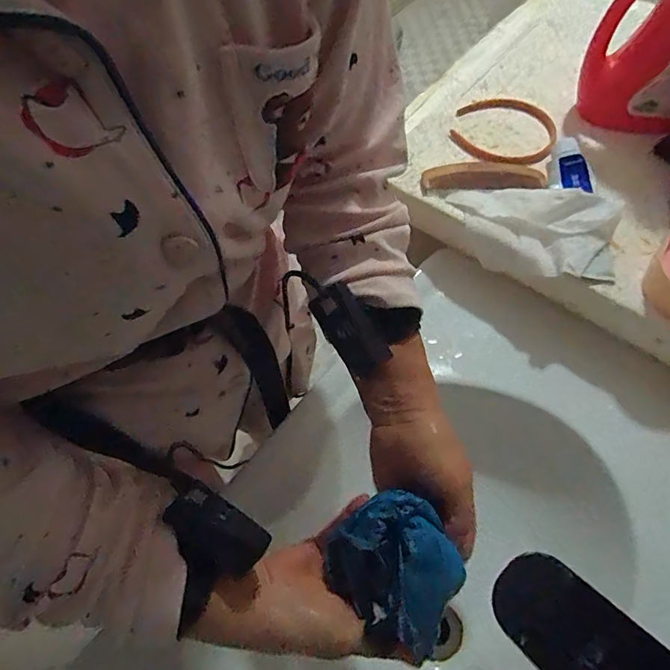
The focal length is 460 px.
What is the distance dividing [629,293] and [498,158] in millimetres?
241

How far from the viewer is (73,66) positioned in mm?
160

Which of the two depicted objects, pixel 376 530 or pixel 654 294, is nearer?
pixel 376 530

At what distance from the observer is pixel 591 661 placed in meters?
0.224

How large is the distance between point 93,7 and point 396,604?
1.204 ft

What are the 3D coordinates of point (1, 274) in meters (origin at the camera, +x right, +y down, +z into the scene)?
(-0.139, -0.025, 0.190)

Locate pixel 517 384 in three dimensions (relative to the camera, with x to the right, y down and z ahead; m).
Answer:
(0.219, 0.059, 0.547)

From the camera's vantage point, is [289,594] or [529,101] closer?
[289,594]

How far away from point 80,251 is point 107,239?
0.013 m

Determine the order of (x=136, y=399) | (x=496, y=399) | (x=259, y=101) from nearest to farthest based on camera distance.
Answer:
(x=259, y=101) → (x=136, y=399) → (x=496, y=399)

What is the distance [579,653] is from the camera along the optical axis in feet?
0.744

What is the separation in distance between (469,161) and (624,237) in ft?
0.692

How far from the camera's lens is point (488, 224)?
1.787 feet

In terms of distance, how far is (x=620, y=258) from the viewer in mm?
516

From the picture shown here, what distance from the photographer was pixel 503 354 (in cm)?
56.5

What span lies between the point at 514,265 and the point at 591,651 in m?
0.406

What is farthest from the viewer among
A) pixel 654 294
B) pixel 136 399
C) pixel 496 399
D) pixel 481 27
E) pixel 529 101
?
pixel 481 27

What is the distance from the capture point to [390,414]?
14.08 inches

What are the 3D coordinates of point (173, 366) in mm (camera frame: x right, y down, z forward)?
(-128, 25, 363)

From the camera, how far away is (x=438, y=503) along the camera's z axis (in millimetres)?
337

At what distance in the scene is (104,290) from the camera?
0.690ft

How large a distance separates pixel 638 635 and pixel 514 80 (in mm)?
714
